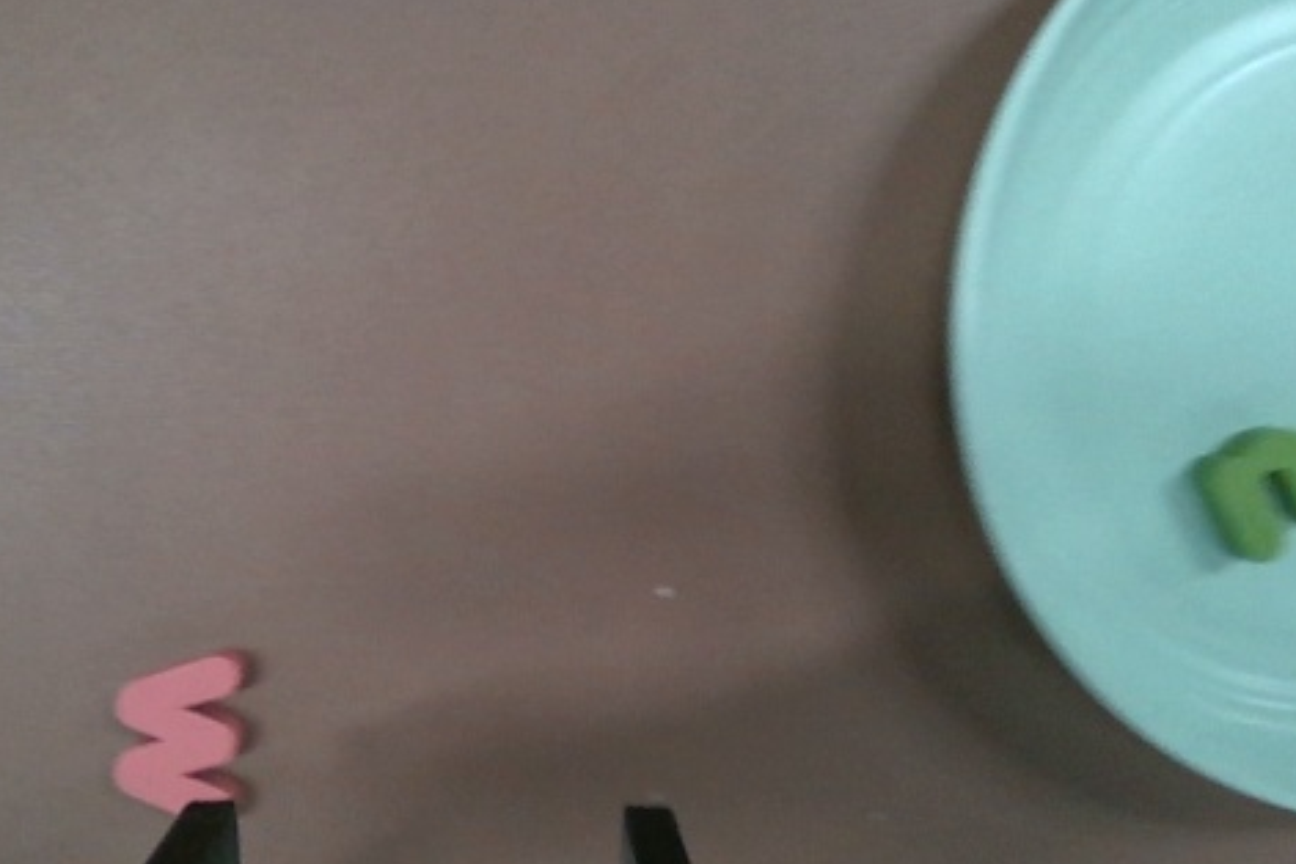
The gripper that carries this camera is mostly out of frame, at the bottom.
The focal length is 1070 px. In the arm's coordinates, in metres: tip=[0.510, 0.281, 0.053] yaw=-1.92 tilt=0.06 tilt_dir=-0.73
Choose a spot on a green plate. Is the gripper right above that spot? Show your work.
Green plate: at (1168, 295)
Going straight down, the gripper lands at: (444, 739)
Offset right in the picture ≈ 0.148 m
Offset up in the picture ≈ 0.089 m
Picture right, in the arm's axes = (cos(yaw), sin(yaw)) = (cos(-1.92), sin(-1.92)) = (-0.342, -0.940)
Picture up, in the arm's axes = (-sin(yaw), cos(yaw)) = (0.940, -0.342)
Move = offset right * picture right + offset up * picture up = 0.148 * (-0.342, -0.940) + 0.089 * (0.940, -0.342) = (0.033, -0.170) m
Goal = tip + move = (0.510, 0.281) + (0.033, -0.170) = (0.543, 0.111) m
Length of the move = sqrt(0.033^2 + (-0.170)^2) = 0.173 m
Lined up (within 0.02 m)? 0.173 >= 0.02, so no
